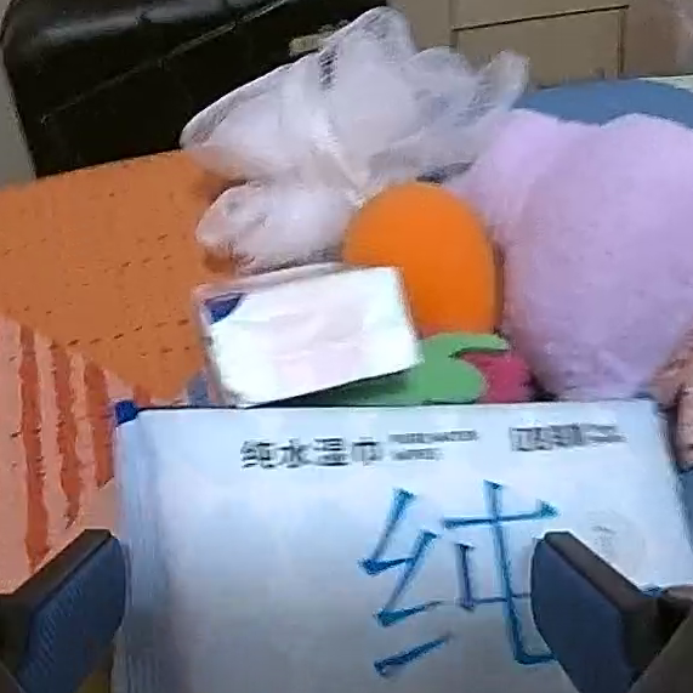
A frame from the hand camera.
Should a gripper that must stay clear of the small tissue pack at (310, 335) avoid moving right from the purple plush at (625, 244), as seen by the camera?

No.

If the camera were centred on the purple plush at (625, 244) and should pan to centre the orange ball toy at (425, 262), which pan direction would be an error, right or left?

Right.

